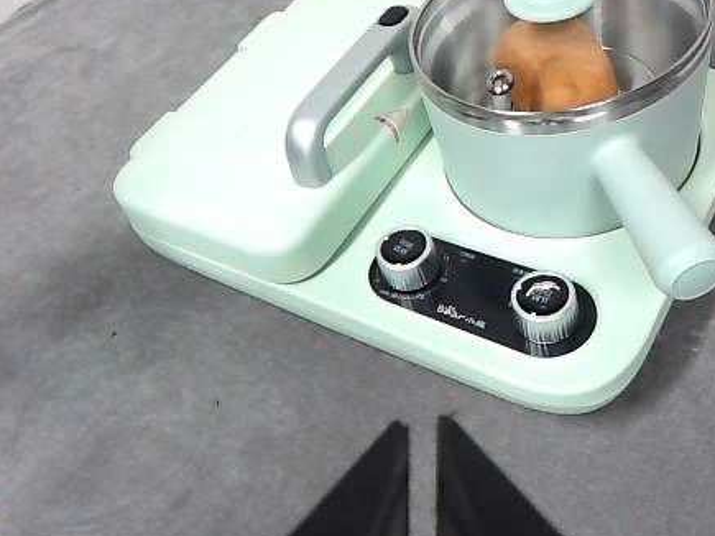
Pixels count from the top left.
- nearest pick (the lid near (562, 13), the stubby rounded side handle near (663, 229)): the stubby rounded side handle
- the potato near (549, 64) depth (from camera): 15 inches
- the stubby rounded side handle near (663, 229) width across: 1 inch
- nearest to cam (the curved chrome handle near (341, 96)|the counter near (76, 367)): the curved chrome handle
